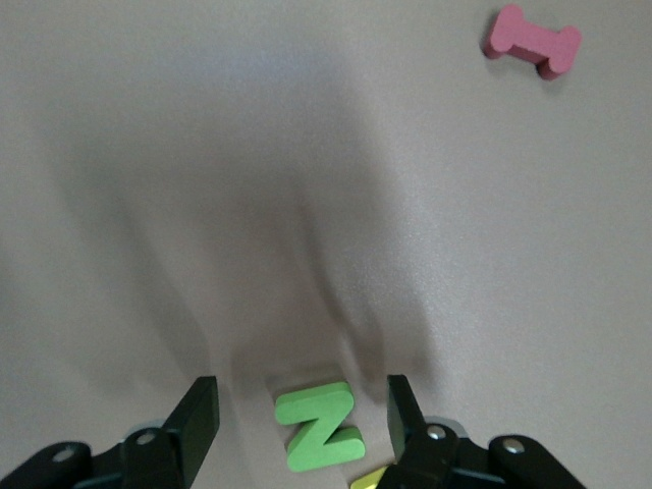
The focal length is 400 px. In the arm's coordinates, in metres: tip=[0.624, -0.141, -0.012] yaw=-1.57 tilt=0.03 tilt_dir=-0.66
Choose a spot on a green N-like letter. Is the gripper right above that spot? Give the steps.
Green N-like letter: at (320, 445)
Spot straight below the gripper: (302, 389)
Error right in the picture ~ 0.007 m
Error up in the picture ~ -0.017 m
Picture right, in the arm's axes = (cos(yaw), sin(yaw)) = (cos(-1.57), sin(-1.57)) = (0.001, -1.000)
Picture up, in the arm's axes = (-sin(yaw), cos(yaw)) = (1.000, 0.001)
Move = error right * picture right + error up * picture up = 0.007 * (0.001, -1.000) + (-0.017) * (1.000, 0.001) = (-0.017, -0.007) m
Target = tip + move = (0.624, -0.141) + (-0.017, -0.007) = (0.607, -0.148) m
Length of the move = sqrt((-0.017)**2 + (-0.007)**2) = 0.018 m
Lined up (within 0.02 m)? 0.018 < 0.02, so yes
